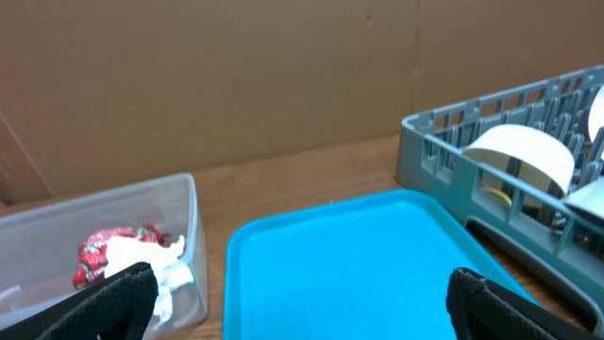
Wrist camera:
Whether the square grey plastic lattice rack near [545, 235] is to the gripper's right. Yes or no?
Yes.
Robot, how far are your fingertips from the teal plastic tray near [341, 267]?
Approx. 29.6 cm.
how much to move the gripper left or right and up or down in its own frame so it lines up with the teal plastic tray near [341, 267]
Right by 4.7 cm, down by 19.9 cm.
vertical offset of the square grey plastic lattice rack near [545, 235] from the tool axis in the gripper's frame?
Down by 12.0 cm.
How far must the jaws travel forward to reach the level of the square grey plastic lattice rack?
Approx. 17.4 cm.
